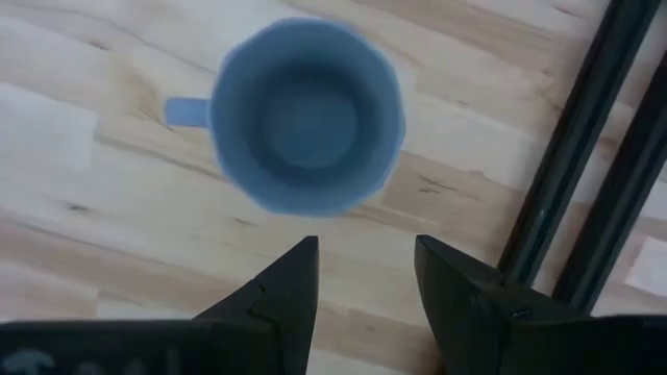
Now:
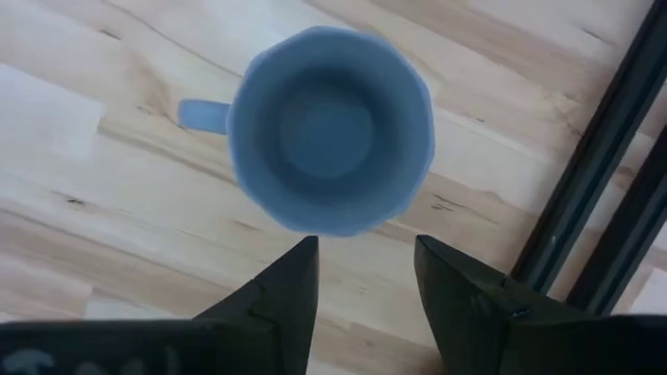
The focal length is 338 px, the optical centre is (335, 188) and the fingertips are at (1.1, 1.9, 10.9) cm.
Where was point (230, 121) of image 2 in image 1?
[210, 113]
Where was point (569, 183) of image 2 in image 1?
[552, 159]
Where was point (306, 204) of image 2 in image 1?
[291, 191]
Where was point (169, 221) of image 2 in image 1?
[167, 221]
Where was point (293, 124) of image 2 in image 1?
[278, 120]
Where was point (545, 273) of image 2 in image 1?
[536, 247]
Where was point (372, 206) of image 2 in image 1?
[352, 191]
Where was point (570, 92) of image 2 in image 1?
[546, 68]
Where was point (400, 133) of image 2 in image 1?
[378, 118]
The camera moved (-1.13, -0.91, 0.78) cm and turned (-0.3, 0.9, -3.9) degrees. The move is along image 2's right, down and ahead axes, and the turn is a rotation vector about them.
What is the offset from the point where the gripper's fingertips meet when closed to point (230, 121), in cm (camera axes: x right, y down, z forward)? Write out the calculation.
Same point in image 1: (210, 113)
Lens distortion: small
Without the rotation = (210, 113) rotated by (0.3, -0.9, 3.9) degrees = (209, 102)
Disparity in x = 209 - 230 = -21 px
Pixels from centre = 209 - 335 = -126 px
Depth = (focal length * move right - pixels from centre * move ahead) / disparity = (338 * (-1.13) - (-126) * 0.78) / (-21) = (-381.94 - (-98.28)) / (-21) = -283.66 / (-21) = 13.5 cm
Right of the camera = (x - centre x) * depth / focal length = (230 - 335) * 13.5 / 338 = -4.2 cm
Down from the camera = (y - centre y) * depth / focal length = (121 - 188) * 13.5 / 338 = -2.7 cm
Offset = (right, down, depth) - fingertips = (-4.2, -2.7, 13.5) - (1.1, 1.9, 10.9) = (-5.3, -4.6, 2.6) cm
Is that point where the fingertips would close? no
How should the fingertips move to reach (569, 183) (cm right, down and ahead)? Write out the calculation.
Same point in image 1: (552, 159)
Lens distortion: small
Without the rotation = (552, 159) rotated by (0.3, -0.9, 3.9) degrees = (546, 172)
Disparity in x = 546 - 569 = -23 px
Pixels from centre = 546 - 335 = 211 px
Depth = (focal length * move right - pixels from centre * move ahead) / disparity = (338 * (-1.13) - 211 * 0.78) / (-23) = (-381.94 - 164.58) / (-23) = -546.52 / (-23) = 23.8 cm
Right of the camera: about 16.7 cm
Down from the camera: about -0.3 cm
Offset = (right, down, depth) - fingertips = (16.7, -0.3, 23.8) - (1.1, 1.9, 10.9) = (15.6, -2.2, 12.9) cm
Is that point where the fingertips would close? no
